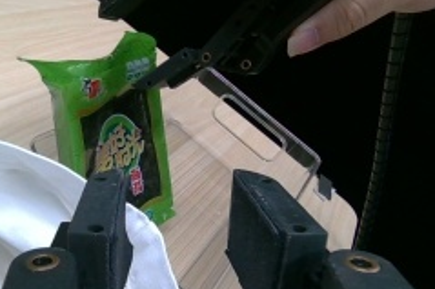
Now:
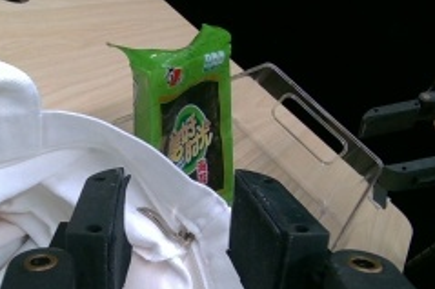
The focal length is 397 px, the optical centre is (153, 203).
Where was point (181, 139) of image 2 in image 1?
[109, 149]
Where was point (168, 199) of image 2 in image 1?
hidden
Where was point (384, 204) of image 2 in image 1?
[330, 195]
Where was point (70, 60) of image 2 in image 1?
[0, 72]
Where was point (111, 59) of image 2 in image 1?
hidden
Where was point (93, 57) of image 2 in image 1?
[26, 67]
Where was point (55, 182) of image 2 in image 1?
out of view
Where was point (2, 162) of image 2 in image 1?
out of view
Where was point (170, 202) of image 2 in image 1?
hidden
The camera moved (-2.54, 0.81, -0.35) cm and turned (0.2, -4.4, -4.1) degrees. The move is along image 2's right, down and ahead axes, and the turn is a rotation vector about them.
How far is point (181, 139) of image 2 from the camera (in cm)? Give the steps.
Match in image 1: (109, 149)
Lens distortion: small
Without the rotation = (109, 149) rotated by (-0.2, 4.4, 4.1) degrees = (144, 149)
Parallax in x = 144 − 181 = -37 px
Pixels from centre = 144 − 153 = -9 px
Depth = (focal length × move right − pixels from centre × move ahead) / parallax = (397 × (-2.54) − (-9) × (-0.35)) / (-37) = (-1008.38 − 3.15) / (-37) = -1011.53 / (-37) = 27.3 cm
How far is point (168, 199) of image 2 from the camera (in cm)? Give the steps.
Match in image 1: hidden, so can't triangulate
Depth by eye ≈ 21.2 cm
